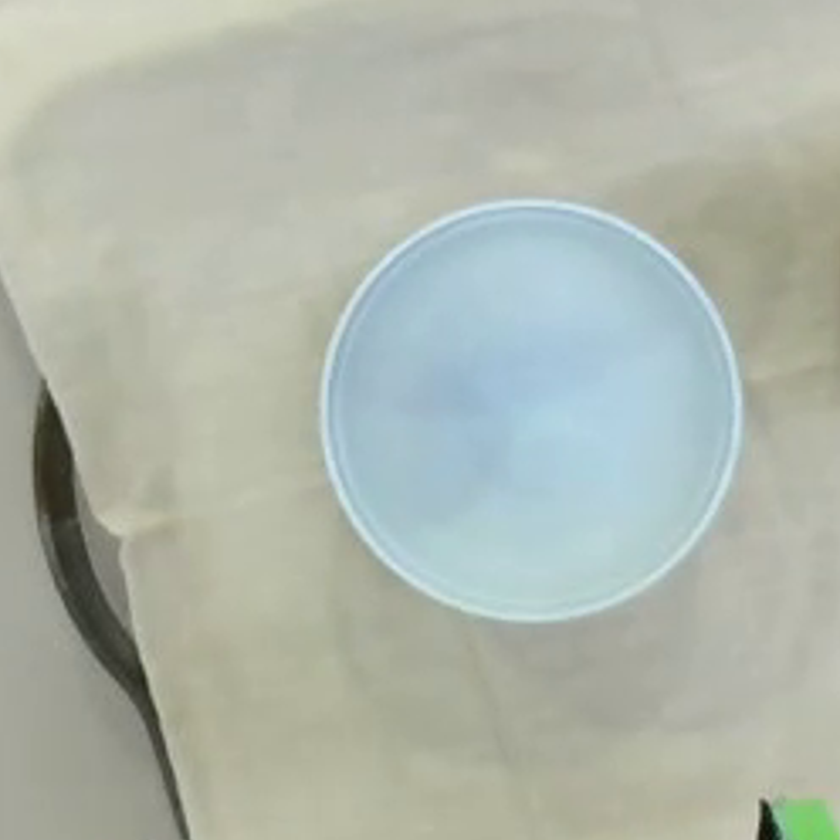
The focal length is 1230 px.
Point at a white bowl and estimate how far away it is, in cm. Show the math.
Location: (530, 370)
Edge pixels: (531, 201), (531, 621)
Size in the image = 621 - 201 = 420 px
Physical size ~ 12.1 cm
Depth = focal length * physical size / size in the image = 1230 * 12.1 / 420 = 35.4 cm
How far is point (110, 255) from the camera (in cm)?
36.5
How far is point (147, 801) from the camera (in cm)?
38.7
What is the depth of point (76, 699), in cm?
38.2
